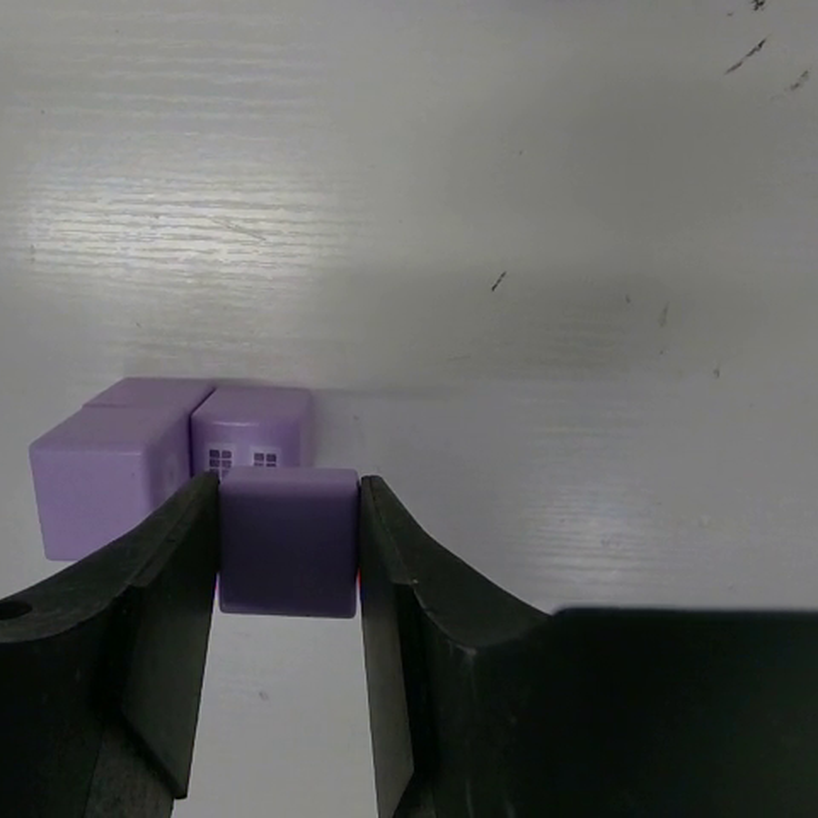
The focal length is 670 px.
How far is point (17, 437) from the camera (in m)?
0.22
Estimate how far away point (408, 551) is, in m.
0.10
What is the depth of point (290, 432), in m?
0.18
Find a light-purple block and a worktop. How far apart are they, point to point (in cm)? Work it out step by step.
Light-purple block: pixel (287, 556), depth ≈ 13.5 cm
Worktop: pixel (471, 205), depth ≈ 18.3 cm
Offset across the image ≈ 9.8 cm
Depth offset = 18.3 − 13.5 = 4.8 cm
Total distance = √(offset across the image² + depth offset²) = √(9.8² + 4.8²) = 10.9 cm
